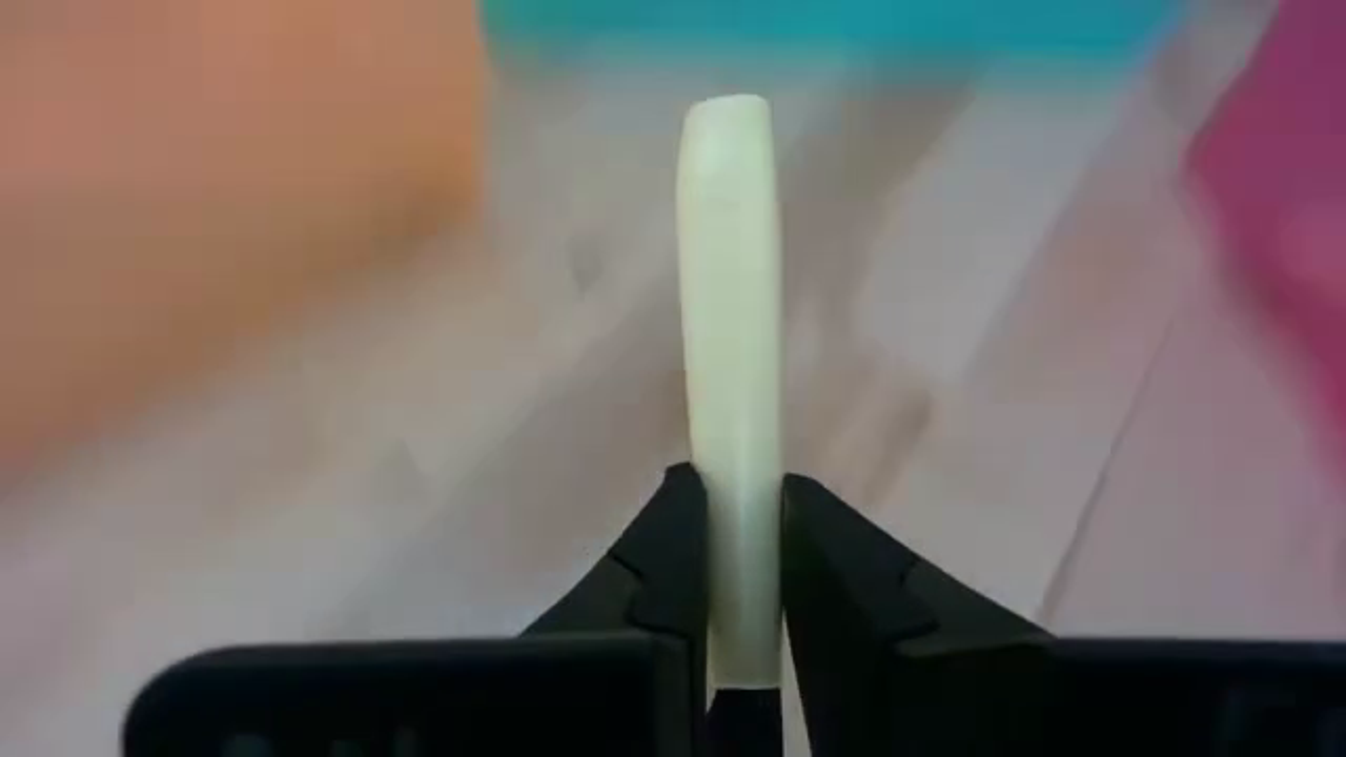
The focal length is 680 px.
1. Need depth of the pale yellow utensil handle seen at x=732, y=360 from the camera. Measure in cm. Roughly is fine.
9 cm
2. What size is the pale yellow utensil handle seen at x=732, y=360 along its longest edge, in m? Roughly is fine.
0.08 m
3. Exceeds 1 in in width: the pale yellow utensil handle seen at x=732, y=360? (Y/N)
N
